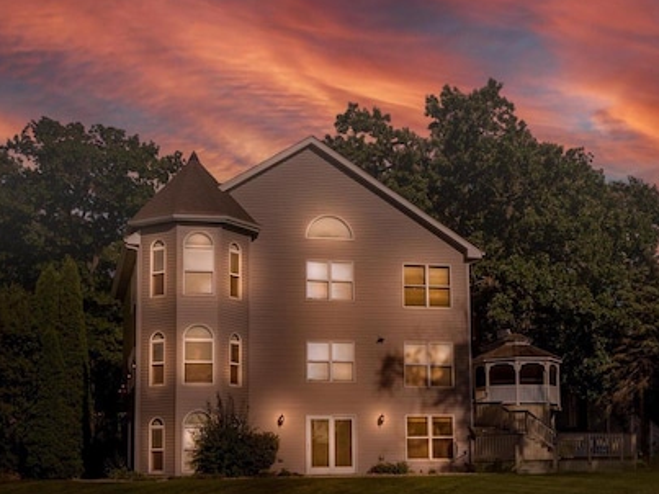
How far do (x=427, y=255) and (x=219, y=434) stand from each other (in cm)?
1057

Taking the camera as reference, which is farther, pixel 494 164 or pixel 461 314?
pixel 494 164

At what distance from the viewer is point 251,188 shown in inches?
1690

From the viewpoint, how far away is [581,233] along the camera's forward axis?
176 ft

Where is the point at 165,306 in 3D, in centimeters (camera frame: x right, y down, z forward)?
(-525, 192, 3996)

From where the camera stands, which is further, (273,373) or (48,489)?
(273,373)

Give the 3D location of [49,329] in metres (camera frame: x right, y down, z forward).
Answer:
(-9.16, 2.71, 40.78)

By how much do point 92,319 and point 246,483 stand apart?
26.9m

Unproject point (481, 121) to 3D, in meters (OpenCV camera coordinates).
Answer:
(7.26, -5.97, 59.65)

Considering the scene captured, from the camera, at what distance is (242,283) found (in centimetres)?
4154

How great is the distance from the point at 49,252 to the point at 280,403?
28.4 m

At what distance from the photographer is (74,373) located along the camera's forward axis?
133 feet

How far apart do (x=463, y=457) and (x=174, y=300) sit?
11876mm

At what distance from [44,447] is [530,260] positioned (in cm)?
2400

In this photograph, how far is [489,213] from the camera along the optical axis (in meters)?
58.4

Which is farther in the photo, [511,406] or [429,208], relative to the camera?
[429,208]

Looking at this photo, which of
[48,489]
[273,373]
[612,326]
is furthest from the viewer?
[612,326]

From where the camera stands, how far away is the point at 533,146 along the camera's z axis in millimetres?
58356

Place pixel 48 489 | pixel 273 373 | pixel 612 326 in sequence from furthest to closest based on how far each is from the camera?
pixel 612 326, pixel 273 373, pixel 48 489

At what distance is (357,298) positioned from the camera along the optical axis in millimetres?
43419

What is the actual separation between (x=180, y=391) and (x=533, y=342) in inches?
857

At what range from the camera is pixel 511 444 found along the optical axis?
43.0 metres

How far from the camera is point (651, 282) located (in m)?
61.5
